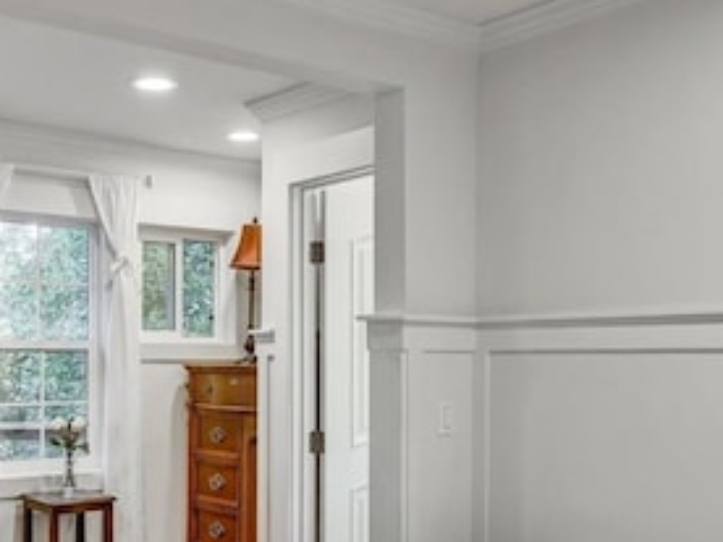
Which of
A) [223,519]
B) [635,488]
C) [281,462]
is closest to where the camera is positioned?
[635,488]

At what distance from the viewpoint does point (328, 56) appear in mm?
2823

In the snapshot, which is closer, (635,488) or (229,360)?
(635,488)

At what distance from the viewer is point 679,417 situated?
2.65 meters

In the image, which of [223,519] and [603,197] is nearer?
[603,197]

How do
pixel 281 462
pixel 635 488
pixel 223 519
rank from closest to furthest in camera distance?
1. pixel 635 488
2. pixel 281 462
3. pixel 223 519

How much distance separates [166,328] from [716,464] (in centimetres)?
304

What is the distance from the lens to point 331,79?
2905mm

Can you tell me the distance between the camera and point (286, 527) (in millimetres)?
3759

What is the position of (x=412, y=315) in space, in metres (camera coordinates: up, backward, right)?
(-0.14, -2.97, 0.14)

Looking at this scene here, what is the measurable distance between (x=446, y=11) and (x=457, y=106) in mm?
297

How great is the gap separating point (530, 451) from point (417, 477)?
345 millimetres

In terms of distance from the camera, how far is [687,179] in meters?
2.70

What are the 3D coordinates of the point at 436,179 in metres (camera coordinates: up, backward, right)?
(0.28, -3.11, 0.22)

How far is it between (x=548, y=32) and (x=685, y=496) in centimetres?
139

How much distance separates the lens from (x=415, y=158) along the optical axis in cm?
305

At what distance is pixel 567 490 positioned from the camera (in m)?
2.90

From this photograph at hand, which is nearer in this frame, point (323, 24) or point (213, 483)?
point (323, 24)

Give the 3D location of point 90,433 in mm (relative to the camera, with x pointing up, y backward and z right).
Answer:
(-788, -4608, -1317)

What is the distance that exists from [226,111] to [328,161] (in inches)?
28.4

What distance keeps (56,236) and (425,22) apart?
7.61 ft

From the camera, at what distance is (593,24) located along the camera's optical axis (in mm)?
2959

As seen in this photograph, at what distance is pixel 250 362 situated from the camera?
182 inches
